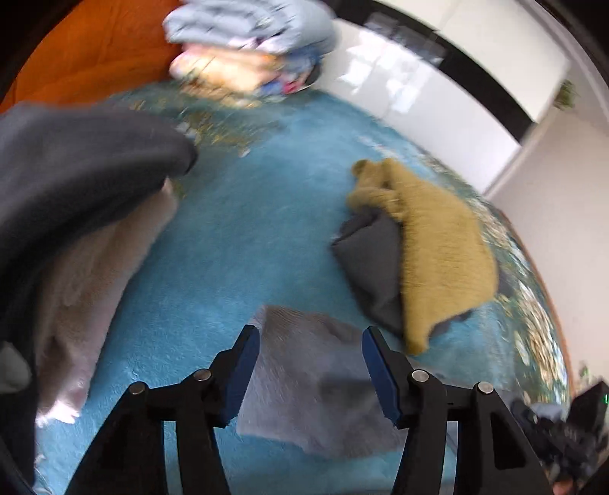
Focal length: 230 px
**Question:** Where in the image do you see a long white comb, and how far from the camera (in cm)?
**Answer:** Can't see any long white comb.

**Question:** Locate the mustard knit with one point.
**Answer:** 441,247

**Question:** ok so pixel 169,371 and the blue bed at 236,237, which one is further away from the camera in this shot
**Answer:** blue bed at 236,237

